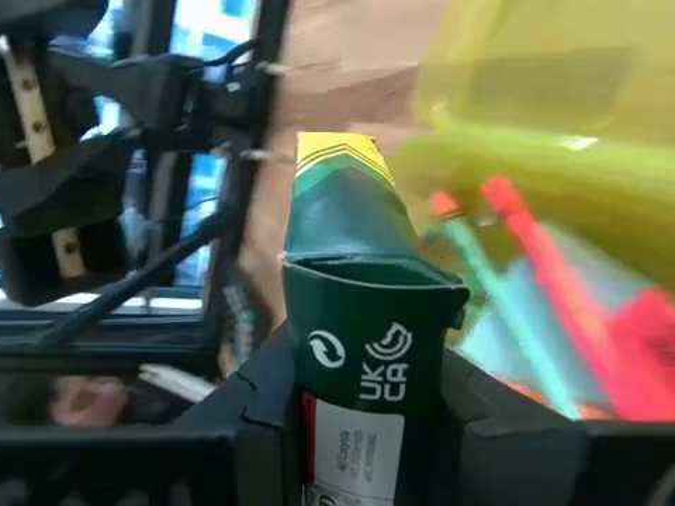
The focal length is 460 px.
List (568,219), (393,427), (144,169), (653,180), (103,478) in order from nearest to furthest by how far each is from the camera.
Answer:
1. (103,478)
2. (393,427)
3. (653,180)
4. (568,219)
5. (144,169)

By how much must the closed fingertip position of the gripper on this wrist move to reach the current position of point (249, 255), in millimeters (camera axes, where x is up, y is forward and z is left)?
(16, 494, 120)

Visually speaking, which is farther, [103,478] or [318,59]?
[318,59]

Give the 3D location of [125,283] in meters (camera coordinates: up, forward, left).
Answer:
(-0.040, 0.586, 0.283)

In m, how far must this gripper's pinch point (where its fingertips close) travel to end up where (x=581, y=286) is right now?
0.13

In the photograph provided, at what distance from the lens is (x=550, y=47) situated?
0.774 ft

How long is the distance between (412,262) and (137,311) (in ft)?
2.22

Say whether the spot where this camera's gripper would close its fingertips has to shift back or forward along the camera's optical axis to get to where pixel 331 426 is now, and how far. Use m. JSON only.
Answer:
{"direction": "back", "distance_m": 0.040}

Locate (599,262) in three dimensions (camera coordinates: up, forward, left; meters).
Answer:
(-0.004, 0.188, -0.103)

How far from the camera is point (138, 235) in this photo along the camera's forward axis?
0.99 metres

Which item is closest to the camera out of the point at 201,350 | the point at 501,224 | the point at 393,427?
the point at 393,427

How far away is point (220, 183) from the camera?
0.65 metres

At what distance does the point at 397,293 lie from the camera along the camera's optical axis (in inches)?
2.41

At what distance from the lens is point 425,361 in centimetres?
6.5

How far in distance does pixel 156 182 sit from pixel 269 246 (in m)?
0.56

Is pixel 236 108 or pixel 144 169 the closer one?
pixel 236 108

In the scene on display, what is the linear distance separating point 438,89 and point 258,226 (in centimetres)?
35.9

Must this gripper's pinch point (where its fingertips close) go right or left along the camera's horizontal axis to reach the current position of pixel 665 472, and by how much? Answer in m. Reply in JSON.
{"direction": "right", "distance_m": 0.024}

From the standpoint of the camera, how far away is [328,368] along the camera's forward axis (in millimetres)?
67

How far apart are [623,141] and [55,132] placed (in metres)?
0.26

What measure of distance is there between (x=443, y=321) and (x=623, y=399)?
143 millimetres

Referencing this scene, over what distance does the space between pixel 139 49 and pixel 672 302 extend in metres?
0.98

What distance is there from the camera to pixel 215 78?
1.828 feet

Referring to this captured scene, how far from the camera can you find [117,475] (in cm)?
3.4

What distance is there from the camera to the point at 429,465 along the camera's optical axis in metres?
0.07

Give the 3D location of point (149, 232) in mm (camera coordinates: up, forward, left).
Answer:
(45, 966, 412)
